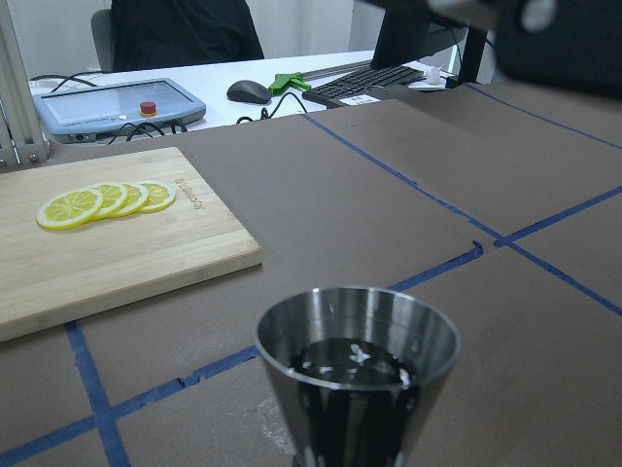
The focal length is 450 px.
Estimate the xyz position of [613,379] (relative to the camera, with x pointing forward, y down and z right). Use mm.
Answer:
(327, 105, 220)

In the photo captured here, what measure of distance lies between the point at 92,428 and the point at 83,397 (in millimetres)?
25

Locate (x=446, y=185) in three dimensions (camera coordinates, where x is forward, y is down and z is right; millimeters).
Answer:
(563, -63, 168)

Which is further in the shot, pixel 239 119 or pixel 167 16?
pixel 167 16

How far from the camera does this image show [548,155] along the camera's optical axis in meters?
0.667

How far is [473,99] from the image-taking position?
2.844 feet

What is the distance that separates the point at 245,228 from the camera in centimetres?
45.4

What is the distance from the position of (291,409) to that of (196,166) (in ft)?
1.610

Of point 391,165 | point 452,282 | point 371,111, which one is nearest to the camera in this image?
point 452,282

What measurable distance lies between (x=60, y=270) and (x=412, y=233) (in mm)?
322

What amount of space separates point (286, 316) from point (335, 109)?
2.226 ft

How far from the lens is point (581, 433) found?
0.946ft

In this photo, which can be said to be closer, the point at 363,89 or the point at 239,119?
the point at 239,119

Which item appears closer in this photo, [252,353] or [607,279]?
[252,353]

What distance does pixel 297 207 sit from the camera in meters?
0.493

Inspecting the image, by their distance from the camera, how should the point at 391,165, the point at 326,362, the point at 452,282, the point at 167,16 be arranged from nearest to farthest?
the point at 326,362, the point at 452,282, the point at 391,165, the point at 167,16

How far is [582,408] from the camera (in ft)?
0.998

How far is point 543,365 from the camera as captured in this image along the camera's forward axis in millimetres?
333

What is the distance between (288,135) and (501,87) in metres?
0.554

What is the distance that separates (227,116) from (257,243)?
648mm

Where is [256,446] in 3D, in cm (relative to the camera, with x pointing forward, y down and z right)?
(26.6, 12.4, -3.3)

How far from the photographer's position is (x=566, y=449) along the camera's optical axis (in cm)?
27.9

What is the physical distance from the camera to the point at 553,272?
0.429m
